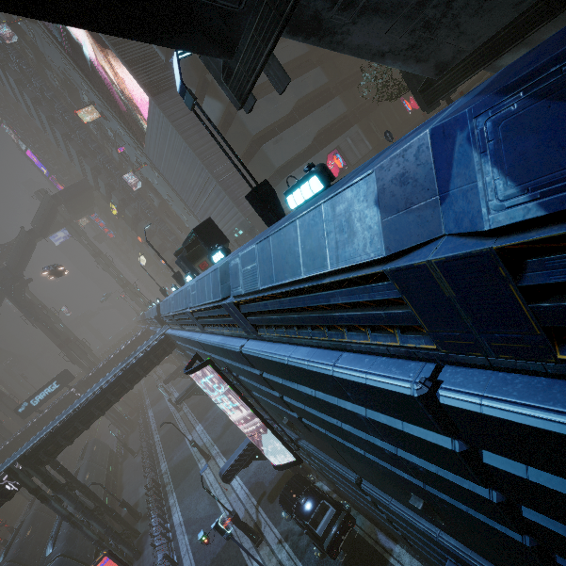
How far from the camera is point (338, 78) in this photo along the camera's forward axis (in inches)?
1170

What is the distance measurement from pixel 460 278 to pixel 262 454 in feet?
60.7

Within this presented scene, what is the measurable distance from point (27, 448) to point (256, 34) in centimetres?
2662

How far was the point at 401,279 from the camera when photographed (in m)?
2.98

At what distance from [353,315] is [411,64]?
8.88 m

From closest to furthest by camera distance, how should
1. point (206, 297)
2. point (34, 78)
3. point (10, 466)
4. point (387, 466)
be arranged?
point (387, 466)
point (206, 297)
point (10, 466)
point (34, 78)

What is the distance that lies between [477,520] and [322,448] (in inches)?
281

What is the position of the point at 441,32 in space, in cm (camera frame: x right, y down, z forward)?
(411, -652, 797)

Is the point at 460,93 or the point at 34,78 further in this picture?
the point at 34,78

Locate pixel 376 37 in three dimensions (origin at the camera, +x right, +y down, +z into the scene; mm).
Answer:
(2352, -6229, 7714)

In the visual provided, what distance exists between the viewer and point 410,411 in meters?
3.73

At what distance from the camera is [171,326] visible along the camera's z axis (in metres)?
22.4

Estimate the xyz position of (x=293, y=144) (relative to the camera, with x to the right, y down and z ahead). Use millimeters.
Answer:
(819, -11424, 24941)

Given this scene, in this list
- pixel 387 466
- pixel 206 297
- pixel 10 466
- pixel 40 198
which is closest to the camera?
pixel 387 466

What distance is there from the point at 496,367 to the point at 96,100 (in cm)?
4606

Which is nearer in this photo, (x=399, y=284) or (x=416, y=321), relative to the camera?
(x=399, y=284)

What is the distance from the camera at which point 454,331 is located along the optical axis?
9.70 ft

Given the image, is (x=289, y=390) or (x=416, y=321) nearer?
(x=416, y=321)

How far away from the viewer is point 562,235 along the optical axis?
2013mm

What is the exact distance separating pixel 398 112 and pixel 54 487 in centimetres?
4484

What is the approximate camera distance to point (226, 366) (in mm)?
12516

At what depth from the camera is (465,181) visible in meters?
2.38

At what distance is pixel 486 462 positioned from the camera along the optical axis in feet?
10.9
